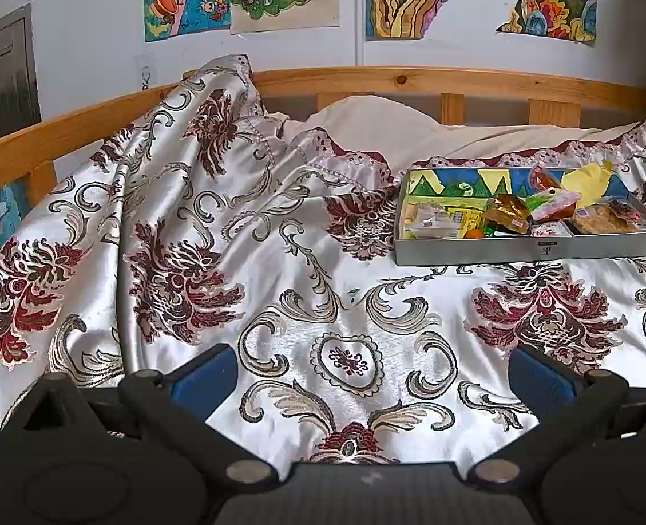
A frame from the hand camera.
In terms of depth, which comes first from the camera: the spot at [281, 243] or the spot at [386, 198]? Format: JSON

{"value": "spot at [281, 243]"}

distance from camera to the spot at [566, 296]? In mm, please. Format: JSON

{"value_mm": 387}

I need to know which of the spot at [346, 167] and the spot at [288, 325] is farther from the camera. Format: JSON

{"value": "spot at [346, 167]"}

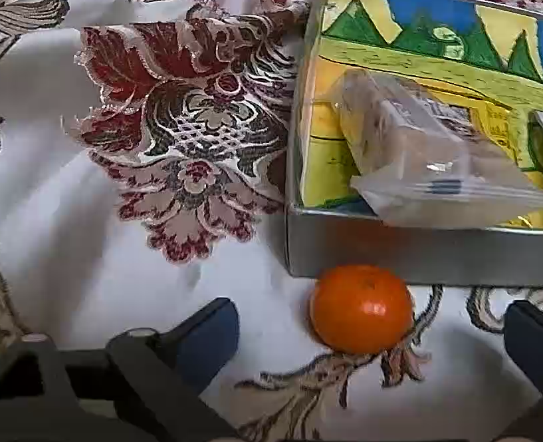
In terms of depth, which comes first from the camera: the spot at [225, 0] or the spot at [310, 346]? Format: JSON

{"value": "spot at [310, 346]"}

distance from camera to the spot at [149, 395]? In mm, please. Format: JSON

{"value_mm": 79}

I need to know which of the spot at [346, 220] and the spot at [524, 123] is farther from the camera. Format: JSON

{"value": "spot at [524, 123]"}

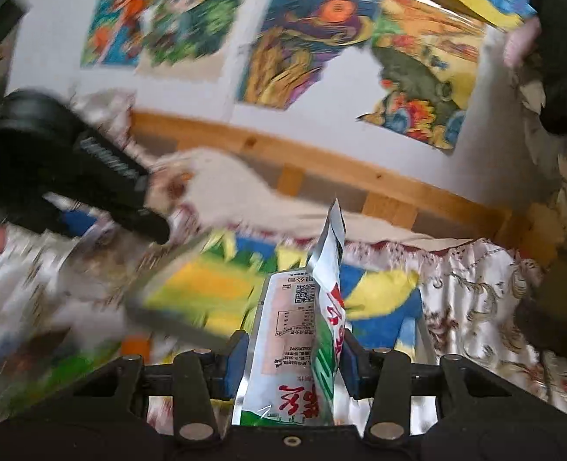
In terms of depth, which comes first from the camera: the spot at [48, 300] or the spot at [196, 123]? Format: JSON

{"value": "spot at [48, 300]"}

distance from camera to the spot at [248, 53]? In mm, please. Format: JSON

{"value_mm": 698}

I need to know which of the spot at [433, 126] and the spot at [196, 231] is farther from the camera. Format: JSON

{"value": "spot at [433, 126]"}

